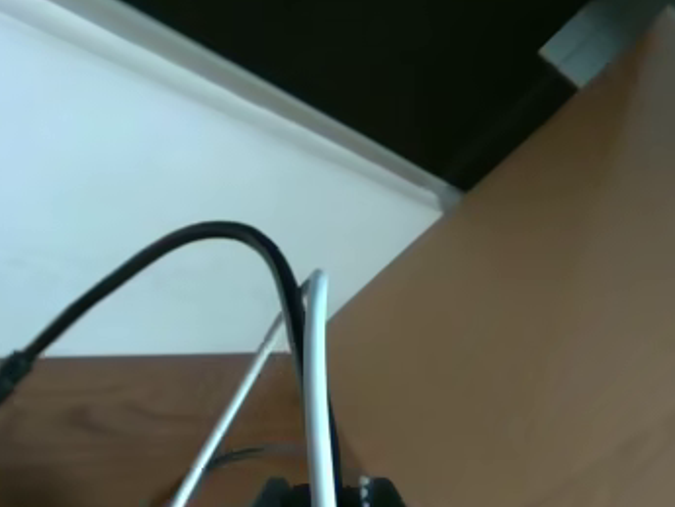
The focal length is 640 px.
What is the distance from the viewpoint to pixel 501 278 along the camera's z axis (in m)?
0.955

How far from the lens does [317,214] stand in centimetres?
81.2

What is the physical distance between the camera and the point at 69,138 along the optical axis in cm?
50.2

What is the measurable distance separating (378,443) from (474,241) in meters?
0.355

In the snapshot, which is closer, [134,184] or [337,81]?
[134,184]

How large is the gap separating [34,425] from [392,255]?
0.595 metres

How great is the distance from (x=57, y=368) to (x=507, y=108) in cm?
71.9

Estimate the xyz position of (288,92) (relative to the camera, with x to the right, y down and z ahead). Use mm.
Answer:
(-52, -170, 685)

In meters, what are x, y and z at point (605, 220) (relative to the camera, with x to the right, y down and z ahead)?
(0.374, -0.046, 0.891)

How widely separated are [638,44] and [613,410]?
0.510 m

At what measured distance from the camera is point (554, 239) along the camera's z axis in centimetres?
92.4

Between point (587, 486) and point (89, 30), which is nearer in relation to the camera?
point (89, 30)

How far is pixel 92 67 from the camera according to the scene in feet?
1.533

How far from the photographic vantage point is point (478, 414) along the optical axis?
0.942 metres

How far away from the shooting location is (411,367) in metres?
1.003

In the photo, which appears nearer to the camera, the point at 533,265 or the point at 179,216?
the point at 179,216

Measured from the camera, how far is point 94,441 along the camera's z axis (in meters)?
0.668

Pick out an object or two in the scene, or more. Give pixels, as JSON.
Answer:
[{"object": "white cable", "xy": [317, 398]}, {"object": "black cable", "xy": [173, 241]}]
